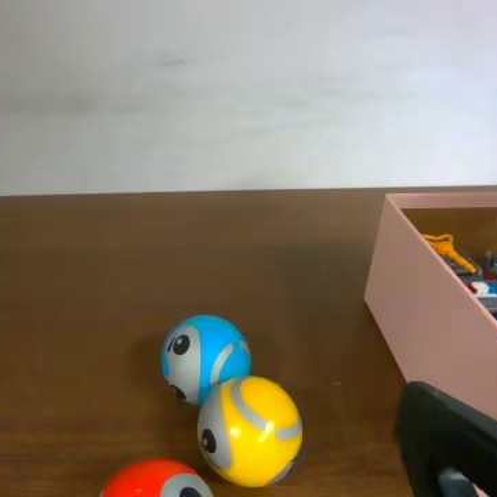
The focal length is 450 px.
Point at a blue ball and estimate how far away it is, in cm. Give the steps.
Position in the image: (206, 354)
Endpoints: (165, 379), (239, 333)
Size in the image = √((239 − 165)² + (379 − 333)²) = 87 px
Actual size ≈ 5.6 cm
Distance from the camera = focal length × actual size ÷ size in the image = 450 × 5.6 ÷ 87 = 29.0 cm
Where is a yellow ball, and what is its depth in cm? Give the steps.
Position in the image: (249, 416)
Endpoints: (198, 432), (301, 432)
Size in the image = 301 − 198 = 103 px
Actual size ≈ 5.5 cm
Distance from the camera = focal length × actual size ÷ size in the image = 450 × 5.5 ÷ 103 = 24.0 cm
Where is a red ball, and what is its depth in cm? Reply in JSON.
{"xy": [153, 476], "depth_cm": 20.4}
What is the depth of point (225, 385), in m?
0.25
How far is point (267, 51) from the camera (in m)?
0.54
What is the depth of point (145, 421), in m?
0.30
